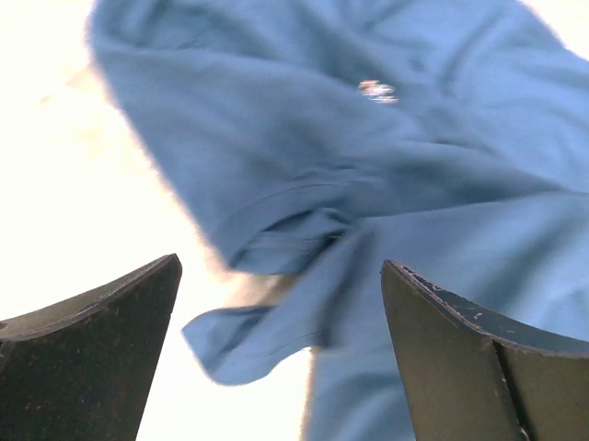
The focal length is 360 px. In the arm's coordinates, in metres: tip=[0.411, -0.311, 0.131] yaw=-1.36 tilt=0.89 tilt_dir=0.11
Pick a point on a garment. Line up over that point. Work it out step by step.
Garment: at (309, 179)
Going straight down, the gripper lands at: (268, 248)
Error right in the picture ≈ 0.029 m
Error up in the picture ≈ 0.048 m
Picture right, in the arm's axes = (cos(yaw), sin(yaw)) = (cos(-1.36), sin(-1.36)) = (0.209, -0.978)
Picture up, in the arm's axes = (-sin(yaw), cos(yaw)) = (0.978, 0.209)
Move = error right * picture right + error up * picture up = 0.029 * (0.209, -0.978) + 0.048 * (0.978, 0.209) = (0.053, -0.018) m
Goal = tip + move = (0.411, -0.311) + (0.053, -0.018) = (0.464, -0.329) m
Distance to move = sqrt(0.053^2 + (-0.018)^2) = 0.056 m
Already lined up (within 0.02 m)? 0.056 >= 0.02, so no
